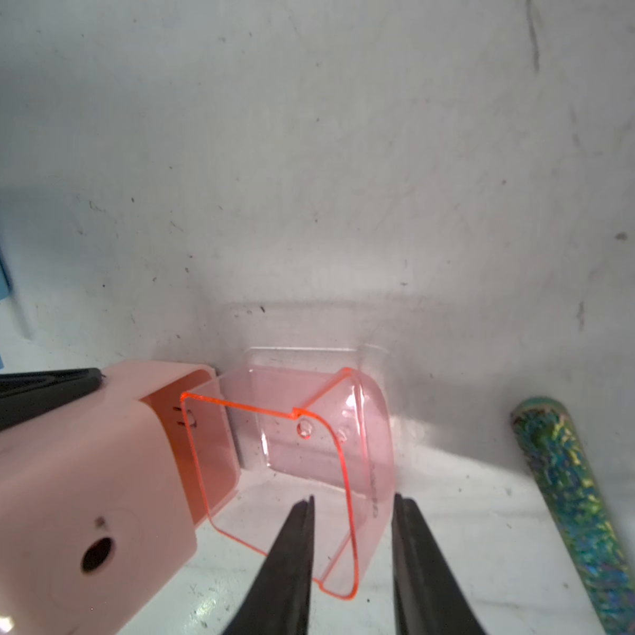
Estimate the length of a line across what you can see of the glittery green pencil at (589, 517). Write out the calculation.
True size: about 1.4 cm
Edges: (558, 531), (607, 510)
Apparent size = sqrt((607 - 558)^2 + (531 - 510)^2) = 53 px
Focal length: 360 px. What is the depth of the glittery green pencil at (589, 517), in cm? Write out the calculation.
Depth = focal length * true size / apparent size = 360 * 1.4 / 53 = 9.5 cm
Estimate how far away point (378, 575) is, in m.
0.139
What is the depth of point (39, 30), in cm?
13.5
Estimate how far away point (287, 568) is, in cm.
7.1
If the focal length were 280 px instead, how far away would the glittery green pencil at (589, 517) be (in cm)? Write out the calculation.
Depth = focal length * true size / apparent size = 280 * 1.4 / 53 = 7.4 cm
